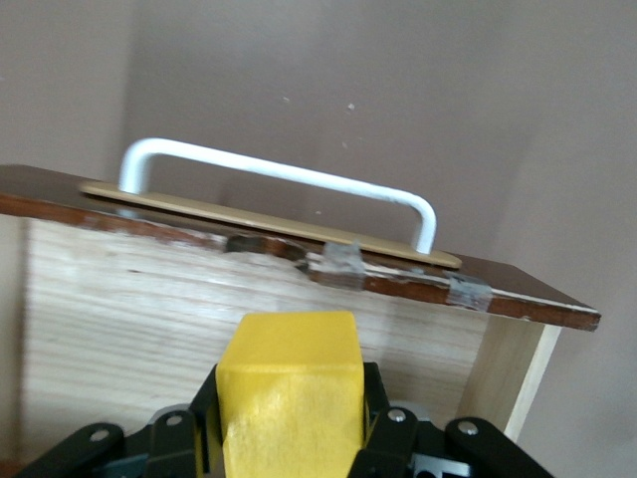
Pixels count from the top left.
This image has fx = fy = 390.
For this image, is the camera closer to pixel (601, 441) or not, when compared with pixel (119, 174)? True or false?
Answer: False
What distance is there between pixel (568, 105) and pixel (321, 346)? [centimeters] Tell me briefly.
Answer: Straight-line distance, pixel (568, 105) to pixel (321, 346): 33.5 centimetres.
How far back from the lens is pixel (568, 105)? [centimeters] Answer in a sentence.
Answer: The picture puts pixel (568, 105) at a depth of 33.7 centimetres.
Range to pixel (191, 338)? [centimeters] Answer in a sentence.
Answer: Relative to the camera, pixel (191, 338) sits at a depth of 25.1 centimetres.
the depth at pixel (321, 346)? [centimeters] Answer in a sentence.
Answer: Looking through the camera, pixel (321, 346) is about 14.0 centimetres away.
